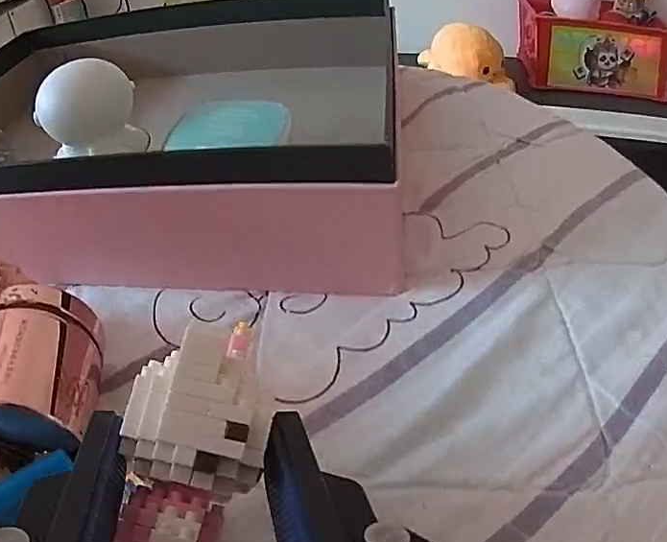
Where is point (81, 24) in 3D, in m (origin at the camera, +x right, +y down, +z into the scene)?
(-0.180, -0.189, 0.388)

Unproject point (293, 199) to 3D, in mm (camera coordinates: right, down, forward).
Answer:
(-13, -24, 197)

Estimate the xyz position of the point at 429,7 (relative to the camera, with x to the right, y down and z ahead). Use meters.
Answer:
(0.249, -0.604, 1.276)

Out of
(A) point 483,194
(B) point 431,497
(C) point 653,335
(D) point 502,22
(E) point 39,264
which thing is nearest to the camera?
(B) point 431,497

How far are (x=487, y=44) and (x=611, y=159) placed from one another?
868mm

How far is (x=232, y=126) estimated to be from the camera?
0.245 meters

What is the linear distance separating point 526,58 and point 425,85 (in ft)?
3.281

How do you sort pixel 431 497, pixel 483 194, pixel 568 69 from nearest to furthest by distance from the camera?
pixel 431 497
pixel 483 194
pixel 568 69

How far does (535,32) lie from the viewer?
42.94 inches

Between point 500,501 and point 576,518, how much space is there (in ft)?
0.075

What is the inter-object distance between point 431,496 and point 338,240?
93mm

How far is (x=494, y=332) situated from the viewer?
19.9 cm

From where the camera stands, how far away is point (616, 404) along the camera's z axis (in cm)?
17.0

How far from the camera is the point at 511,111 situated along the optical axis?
333 mm

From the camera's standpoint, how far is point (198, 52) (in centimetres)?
39.8

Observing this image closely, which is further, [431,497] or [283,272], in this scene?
[283,272]

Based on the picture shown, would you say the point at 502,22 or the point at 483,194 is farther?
the point at 502,22

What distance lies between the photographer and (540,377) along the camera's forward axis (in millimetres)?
181

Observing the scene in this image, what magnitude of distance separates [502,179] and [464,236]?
0.051m

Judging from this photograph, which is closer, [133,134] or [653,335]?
[653,335]

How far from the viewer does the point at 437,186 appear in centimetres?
27.3

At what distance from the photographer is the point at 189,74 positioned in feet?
1.339

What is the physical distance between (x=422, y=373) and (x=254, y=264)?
74 mm
